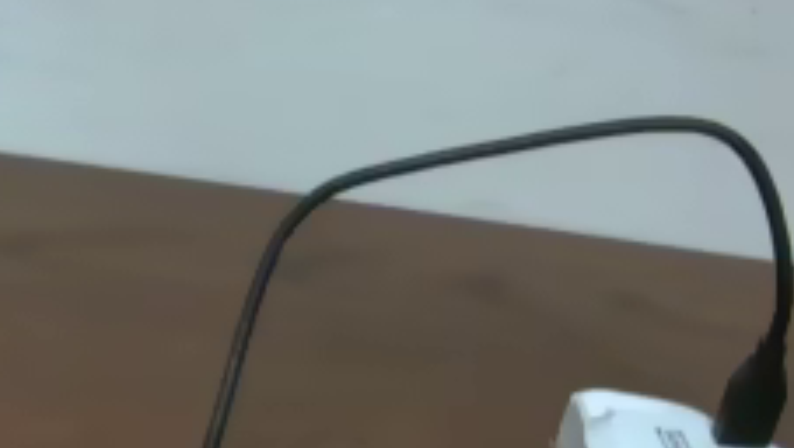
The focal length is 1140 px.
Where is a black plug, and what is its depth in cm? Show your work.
Location: (750, 414)
Endpoints: (737, 447), (774, 338)
Size in pixels = √((774 − 737)² + (447 − 338)²) = 115 px
True size ≈ 3.5 cm
Depth = focal length × true size / size in pixels = 1140 × 3.5 / 115 = 34.7 cm
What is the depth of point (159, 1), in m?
0.573
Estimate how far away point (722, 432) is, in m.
0.348
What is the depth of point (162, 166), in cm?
61.6
